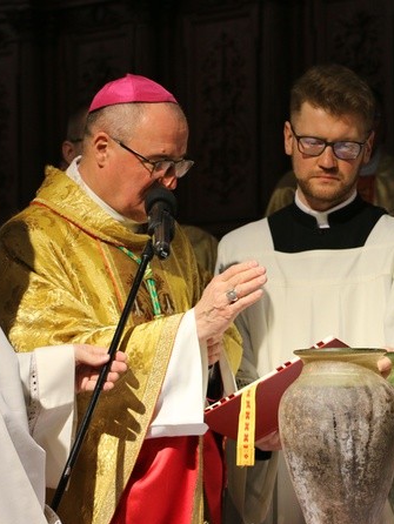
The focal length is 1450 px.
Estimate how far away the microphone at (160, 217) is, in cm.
385.4
